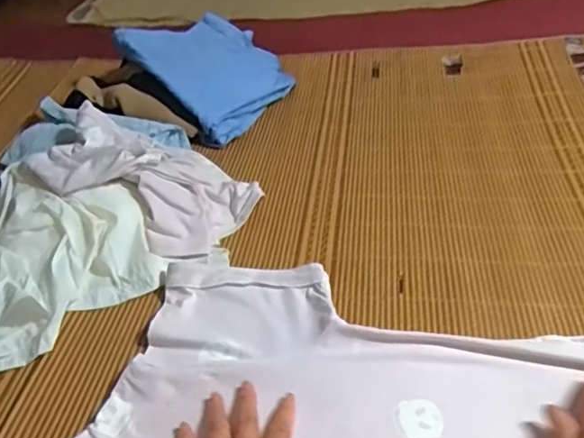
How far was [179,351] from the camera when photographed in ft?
1.940

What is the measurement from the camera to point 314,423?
510 millimetres

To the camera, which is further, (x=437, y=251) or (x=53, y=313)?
(x=437, y=251)

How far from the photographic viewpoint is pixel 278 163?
89.6 centimetres

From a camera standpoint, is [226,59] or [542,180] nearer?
[542,180]

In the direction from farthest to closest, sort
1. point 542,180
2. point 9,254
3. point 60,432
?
1. point 542,180
2. point 9,254
3. point 60,432

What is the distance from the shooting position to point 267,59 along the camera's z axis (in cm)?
108.1

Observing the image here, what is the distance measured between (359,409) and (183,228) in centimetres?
33.7

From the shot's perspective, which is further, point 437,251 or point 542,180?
point 542,180

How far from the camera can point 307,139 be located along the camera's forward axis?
948mm

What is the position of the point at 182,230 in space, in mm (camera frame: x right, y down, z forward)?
(-139, 15, 737)

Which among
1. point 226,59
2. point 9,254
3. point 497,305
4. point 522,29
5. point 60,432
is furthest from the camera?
point 522,29

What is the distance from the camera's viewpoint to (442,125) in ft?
3.129

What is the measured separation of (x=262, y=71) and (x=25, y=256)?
53.8 cm

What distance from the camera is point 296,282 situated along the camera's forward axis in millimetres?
655

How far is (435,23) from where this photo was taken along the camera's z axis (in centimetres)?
132.5

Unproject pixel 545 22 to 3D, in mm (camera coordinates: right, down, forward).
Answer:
(530, -407, 1255)

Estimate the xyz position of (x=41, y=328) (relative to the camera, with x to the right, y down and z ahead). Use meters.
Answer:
(-0.271, 0.119, 0.620)

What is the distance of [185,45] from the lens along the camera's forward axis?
106.5 centimetres

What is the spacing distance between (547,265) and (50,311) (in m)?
0.563

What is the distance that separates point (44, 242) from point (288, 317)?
12.22 inches

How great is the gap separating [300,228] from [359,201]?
0.330 ft

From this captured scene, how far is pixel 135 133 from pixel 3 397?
428mm
